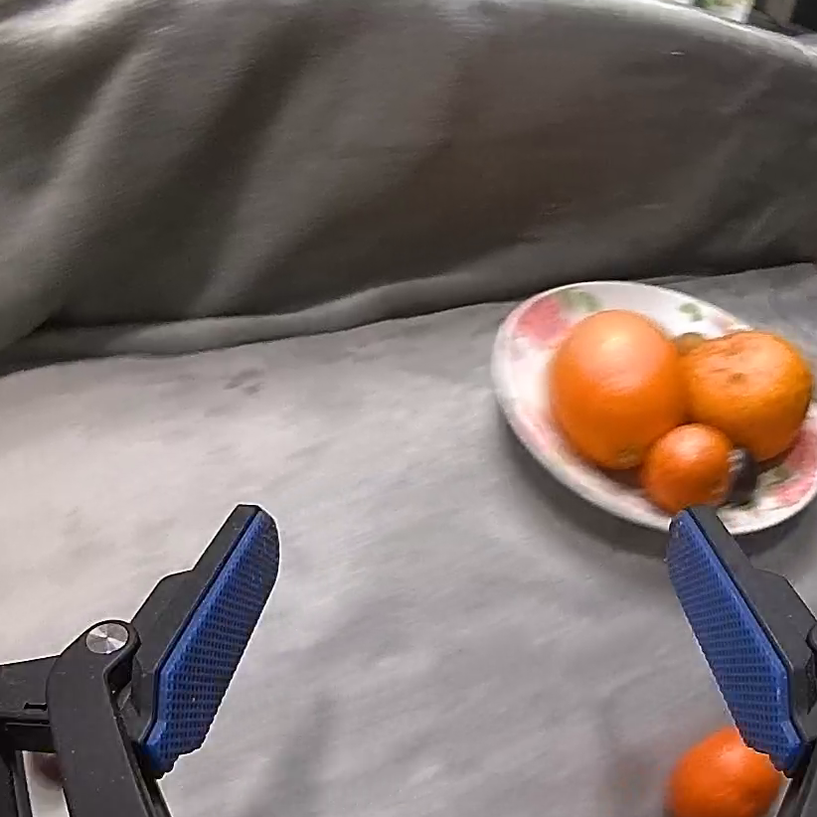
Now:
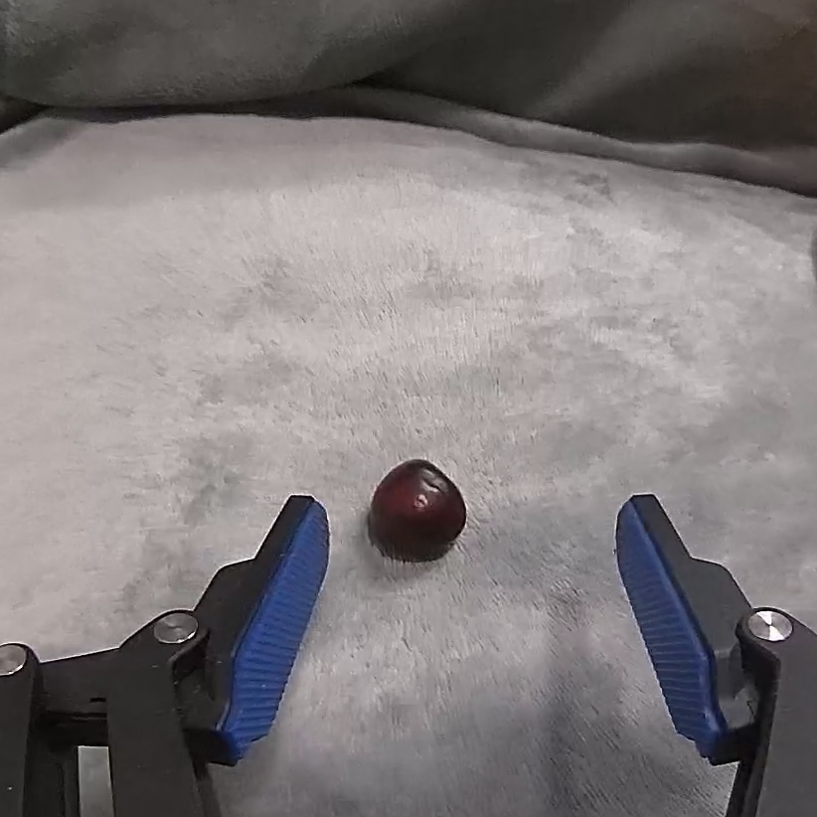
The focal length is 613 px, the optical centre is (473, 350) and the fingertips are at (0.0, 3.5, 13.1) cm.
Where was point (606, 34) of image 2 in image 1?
[236, 219]
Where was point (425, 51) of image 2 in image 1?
[73, 293]
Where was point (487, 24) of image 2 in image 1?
[112, 255]
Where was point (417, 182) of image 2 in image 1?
[72, 436]
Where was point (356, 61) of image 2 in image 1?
[18, 320]
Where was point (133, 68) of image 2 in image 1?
out of view
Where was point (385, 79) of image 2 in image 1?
[58, 320]
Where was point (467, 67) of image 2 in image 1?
[125, 287]
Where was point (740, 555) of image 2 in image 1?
[338, 771]
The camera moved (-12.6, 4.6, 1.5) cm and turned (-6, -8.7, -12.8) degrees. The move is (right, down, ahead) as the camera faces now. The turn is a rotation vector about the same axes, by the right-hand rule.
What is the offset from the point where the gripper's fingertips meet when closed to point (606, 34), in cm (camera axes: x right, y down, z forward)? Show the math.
In image 1: (236, 219)
Lens distortion: too large to triangulate
Depth by eye ≈ 28.4 cm
Right of the camera ≈ 6.9 cm
Down from the camera ≈ -16.5 cm
From the fingertips = (right, down, depth) - fingertips = (6.9, -16.5, 28.4) - (0.0, 3.5, 13.1) = (6.9, -20.0, 15.3) cm
If I closed now, would that point be between the fingertips? no
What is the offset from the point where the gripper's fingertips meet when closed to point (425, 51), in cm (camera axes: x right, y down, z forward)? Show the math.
In image 1: (73, 293)
Lens distortion: too large to triangulate
Depth by eye ≈ 27.1 cm
Right of the camera ≈ -2.3 cm
Down from the camera ≈ -14.5 cm
From the fingertips = (right, down, depth) - fingertips = (-2.3, -14.5, 27.1) - (0.0, 3.5, 13.1) = (-2.3, -18.0, 14.0) cm
If I closed now, would that point be between the fingertips? no
